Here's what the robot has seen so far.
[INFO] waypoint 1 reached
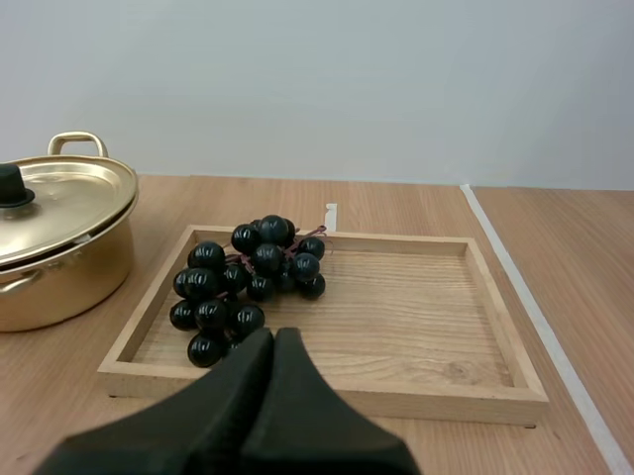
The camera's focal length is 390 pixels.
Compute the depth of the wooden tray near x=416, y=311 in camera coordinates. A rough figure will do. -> About 288mm.
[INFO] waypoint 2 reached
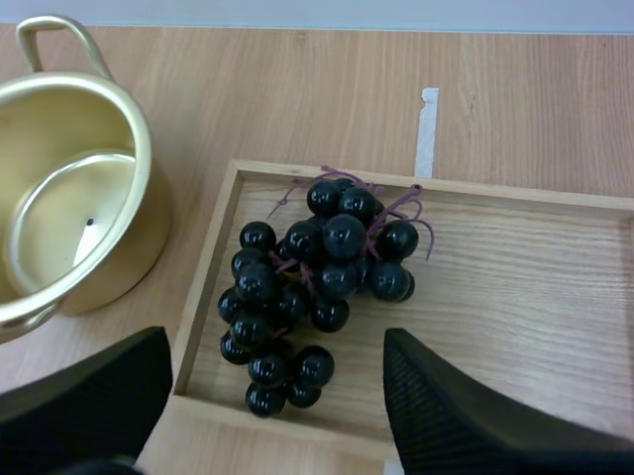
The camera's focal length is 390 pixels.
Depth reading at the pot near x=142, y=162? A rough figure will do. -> About 208mm.
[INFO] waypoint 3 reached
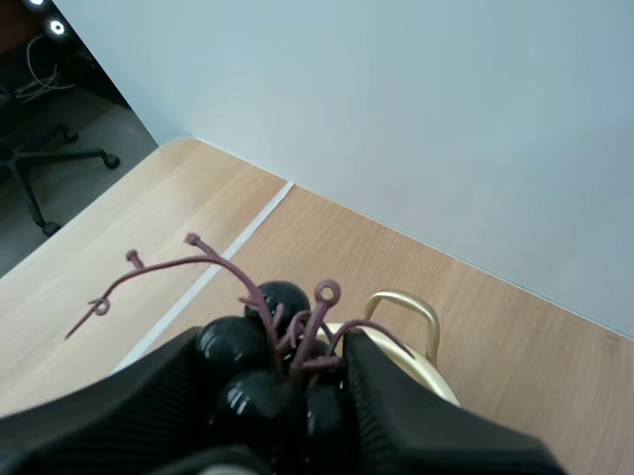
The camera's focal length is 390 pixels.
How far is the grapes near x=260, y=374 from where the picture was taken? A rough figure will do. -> About 100mm.
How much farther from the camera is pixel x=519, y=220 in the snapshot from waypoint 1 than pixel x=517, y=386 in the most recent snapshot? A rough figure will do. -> 119mm.
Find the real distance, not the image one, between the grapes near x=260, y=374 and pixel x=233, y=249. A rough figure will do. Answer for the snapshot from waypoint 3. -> About 320mm.
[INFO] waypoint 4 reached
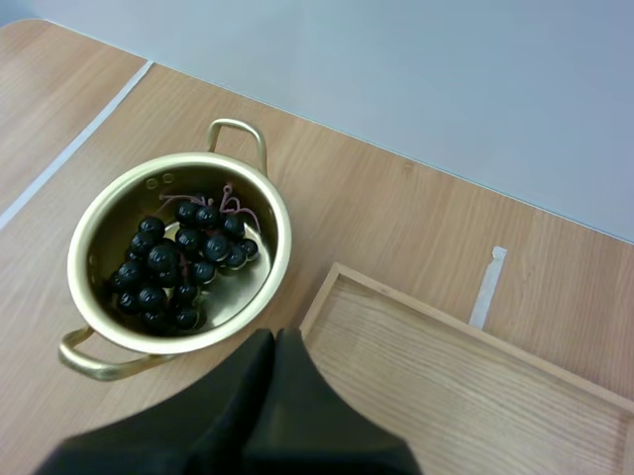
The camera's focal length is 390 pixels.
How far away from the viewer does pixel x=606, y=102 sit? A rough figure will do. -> About 256mm.
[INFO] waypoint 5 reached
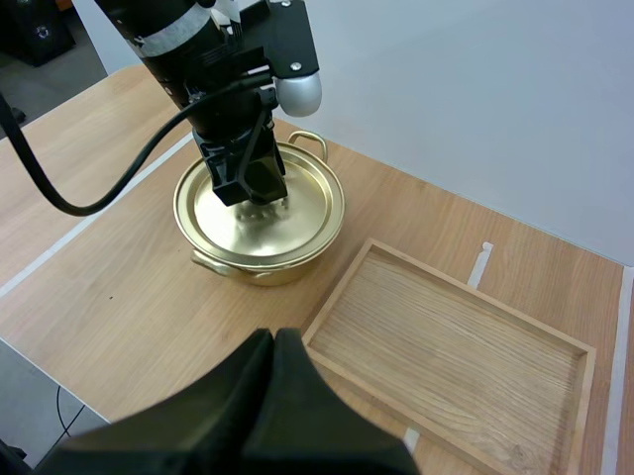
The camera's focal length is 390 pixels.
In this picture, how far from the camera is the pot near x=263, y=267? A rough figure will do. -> About 360mm.
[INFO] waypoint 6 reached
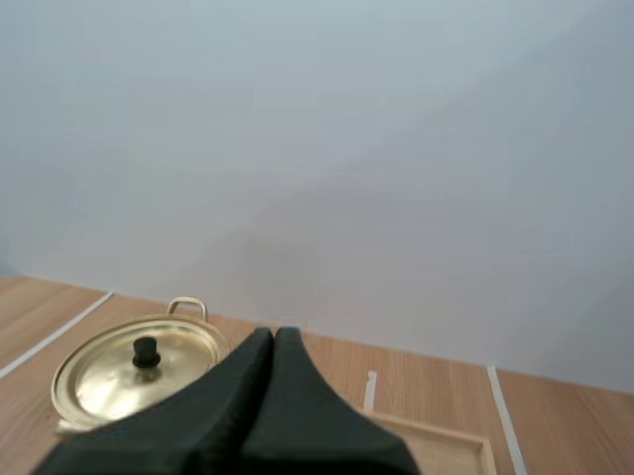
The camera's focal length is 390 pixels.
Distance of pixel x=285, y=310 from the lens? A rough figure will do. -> About 578mm.
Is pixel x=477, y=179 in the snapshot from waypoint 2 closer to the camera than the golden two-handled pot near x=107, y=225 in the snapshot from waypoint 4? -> Yes.
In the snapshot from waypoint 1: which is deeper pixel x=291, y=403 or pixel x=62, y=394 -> Pixel x=62, y=394.
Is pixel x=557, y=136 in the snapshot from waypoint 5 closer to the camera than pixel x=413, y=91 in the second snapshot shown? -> No.
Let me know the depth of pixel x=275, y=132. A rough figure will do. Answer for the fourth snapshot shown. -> About 416mm.
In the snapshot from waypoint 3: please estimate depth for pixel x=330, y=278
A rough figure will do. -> About 369mm.
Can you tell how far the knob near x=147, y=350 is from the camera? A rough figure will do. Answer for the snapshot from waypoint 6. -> About 385mm.
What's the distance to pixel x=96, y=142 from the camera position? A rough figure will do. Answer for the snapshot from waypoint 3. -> About 1808mm.
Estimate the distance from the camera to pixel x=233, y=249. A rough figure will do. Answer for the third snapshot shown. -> About 409mm.
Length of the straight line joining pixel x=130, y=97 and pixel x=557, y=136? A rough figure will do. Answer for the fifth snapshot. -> About 610mm.
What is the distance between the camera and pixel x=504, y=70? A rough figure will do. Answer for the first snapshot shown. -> About 392mm.
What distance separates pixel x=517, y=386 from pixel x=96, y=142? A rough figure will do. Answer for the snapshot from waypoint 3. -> About 2028mm.
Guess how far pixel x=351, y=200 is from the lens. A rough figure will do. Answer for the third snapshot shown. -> About 396mm.
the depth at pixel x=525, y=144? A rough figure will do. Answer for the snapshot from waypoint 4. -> About 314mm.
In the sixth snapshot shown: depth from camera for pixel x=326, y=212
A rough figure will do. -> About 503mm.
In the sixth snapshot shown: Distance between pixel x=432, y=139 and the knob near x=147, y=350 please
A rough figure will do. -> About 382mm.
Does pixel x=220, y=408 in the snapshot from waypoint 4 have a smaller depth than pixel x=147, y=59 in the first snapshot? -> Yes.
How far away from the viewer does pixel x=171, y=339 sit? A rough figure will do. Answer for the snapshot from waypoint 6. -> About 440mm.
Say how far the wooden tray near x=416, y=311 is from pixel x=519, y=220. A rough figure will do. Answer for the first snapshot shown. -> About 198mm.
